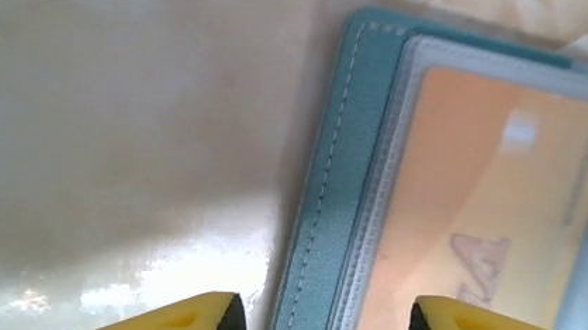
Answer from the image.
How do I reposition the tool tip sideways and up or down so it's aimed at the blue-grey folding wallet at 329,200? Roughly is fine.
0 mm to the right, 7 mm up.
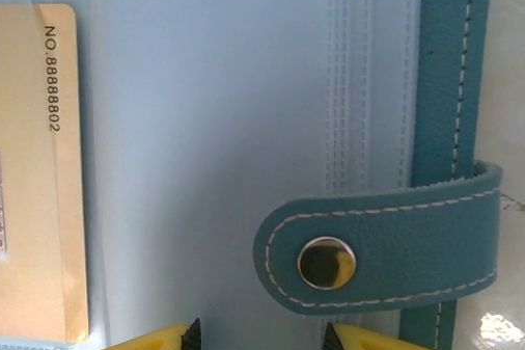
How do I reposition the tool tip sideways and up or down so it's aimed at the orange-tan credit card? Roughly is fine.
64 mm to the left, 31 mm up.
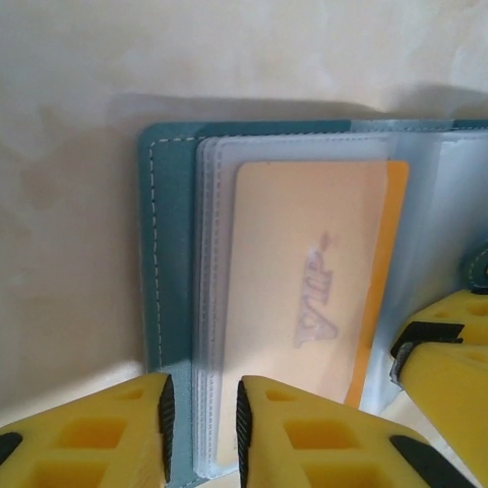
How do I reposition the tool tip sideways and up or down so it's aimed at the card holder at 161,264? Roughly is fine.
11 mm to the left, 27 mm up.
